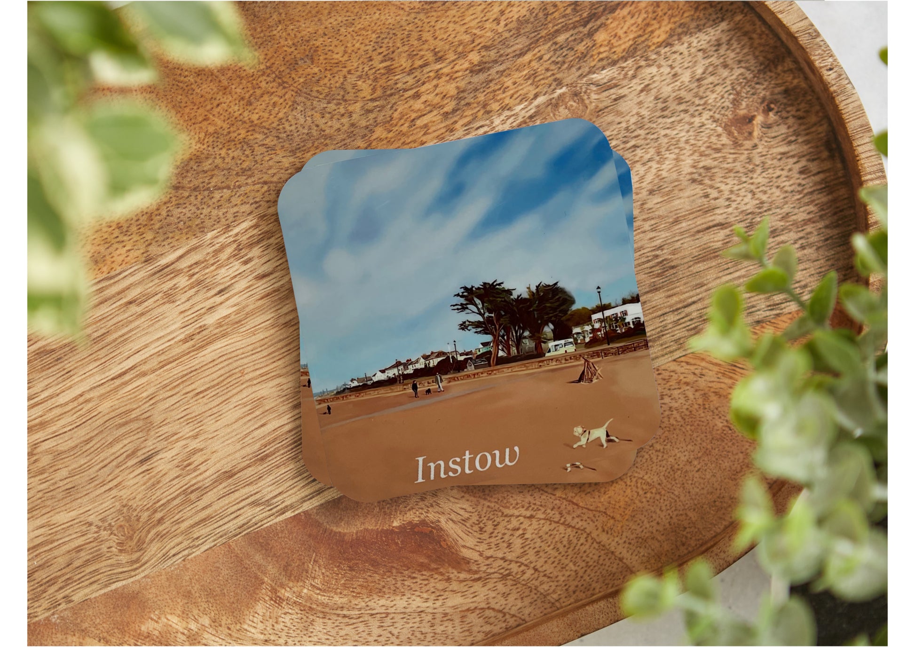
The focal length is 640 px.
### Tell me if the coaster with rounded corners near 463,301 is wider than 20 cm. Return a boolean.
False

### What is the depth value of the coaster with rounded corners near 463,301? A rough figure will do.
17 cm.

